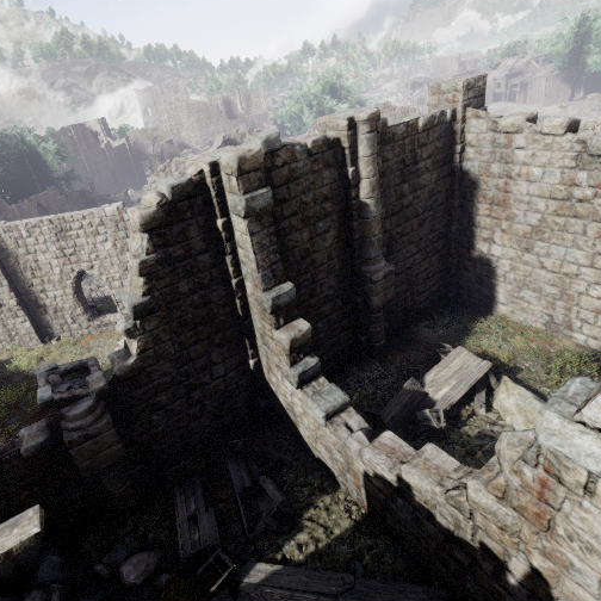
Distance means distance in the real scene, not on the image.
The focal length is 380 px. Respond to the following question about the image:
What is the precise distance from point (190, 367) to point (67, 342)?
13.0 m

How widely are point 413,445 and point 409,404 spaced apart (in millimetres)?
1270

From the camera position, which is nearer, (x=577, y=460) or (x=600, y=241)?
(x=577, y=460)

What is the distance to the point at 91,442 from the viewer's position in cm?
851

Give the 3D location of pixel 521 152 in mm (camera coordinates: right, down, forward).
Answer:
(6804, -4667, 12128)

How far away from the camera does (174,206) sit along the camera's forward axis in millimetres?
8503

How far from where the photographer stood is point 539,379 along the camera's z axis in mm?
12351

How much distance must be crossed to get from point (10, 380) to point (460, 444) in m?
18.8

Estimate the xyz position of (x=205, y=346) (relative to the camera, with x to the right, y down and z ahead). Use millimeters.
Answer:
(-2642, 1220, 10424)

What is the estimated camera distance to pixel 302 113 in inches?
2205

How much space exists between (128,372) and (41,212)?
35786mm

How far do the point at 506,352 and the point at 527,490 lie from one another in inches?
354

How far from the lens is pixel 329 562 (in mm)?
8702

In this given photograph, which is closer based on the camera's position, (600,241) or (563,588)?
(563,588)

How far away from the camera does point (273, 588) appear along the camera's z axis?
8192 millimetres

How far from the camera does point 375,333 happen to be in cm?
1395

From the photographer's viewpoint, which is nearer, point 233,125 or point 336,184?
point 336,184

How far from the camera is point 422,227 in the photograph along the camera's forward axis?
46.6 ft

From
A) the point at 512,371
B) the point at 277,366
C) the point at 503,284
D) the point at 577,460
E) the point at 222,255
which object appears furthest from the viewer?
the point at 503,284

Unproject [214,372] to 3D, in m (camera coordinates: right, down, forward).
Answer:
(-2.51, 2.01, 10.92)

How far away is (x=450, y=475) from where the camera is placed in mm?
6935

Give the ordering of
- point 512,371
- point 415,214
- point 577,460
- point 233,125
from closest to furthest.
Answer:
point 577,460 → point 512,371 → point 415,214 → point 233,125

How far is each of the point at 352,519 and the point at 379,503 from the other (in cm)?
117
